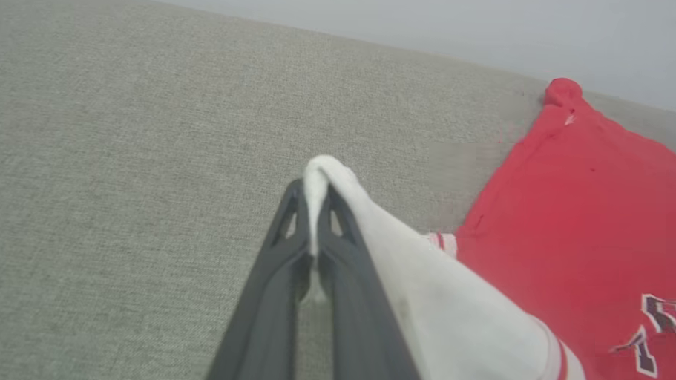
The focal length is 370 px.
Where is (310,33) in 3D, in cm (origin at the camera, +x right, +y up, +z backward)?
(-2.9, 16.6, -37.3)

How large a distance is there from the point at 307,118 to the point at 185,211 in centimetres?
11.2

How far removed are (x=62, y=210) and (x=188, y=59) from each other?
16.2 centimetres

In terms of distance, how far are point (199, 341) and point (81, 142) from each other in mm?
142

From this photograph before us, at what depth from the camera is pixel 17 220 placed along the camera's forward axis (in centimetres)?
17.4

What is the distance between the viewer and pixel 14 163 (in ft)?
0.635

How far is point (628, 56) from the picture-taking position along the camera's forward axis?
1.896ft

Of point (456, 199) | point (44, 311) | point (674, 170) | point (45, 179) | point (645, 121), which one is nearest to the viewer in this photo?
point (44, 311)

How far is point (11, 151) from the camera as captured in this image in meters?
0.198

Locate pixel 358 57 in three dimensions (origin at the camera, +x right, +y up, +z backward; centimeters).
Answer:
(2.1, 13.4, -35.7)

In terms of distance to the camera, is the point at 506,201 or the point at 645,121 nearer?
the point at 506,201

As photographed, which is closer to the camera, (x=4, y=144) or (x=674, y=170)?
(x=4, y=144)

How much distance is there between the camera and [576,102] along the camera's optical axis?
357mm

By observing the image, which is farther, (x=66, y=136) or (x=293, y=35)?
(x=293, y=35)

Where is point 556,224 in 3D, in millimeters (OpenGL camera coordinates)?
(149, -23, -248)

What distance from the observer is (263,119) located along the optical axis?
10.04 inches

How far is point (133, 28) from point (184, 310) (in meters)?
0.274

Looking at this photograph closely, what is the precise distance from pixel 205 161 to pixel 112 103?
3.34 inches

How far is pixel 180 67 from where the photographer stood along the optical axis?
0.917 feet

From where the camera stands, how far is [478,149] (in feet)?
0.926

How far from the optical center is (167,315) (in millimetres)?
163

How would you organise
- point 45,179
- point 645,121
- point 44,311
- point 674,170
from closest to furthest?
point 44,311, point 45,179, point 674,170, point 645,121

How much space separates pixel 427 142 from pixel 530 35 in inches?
16.64
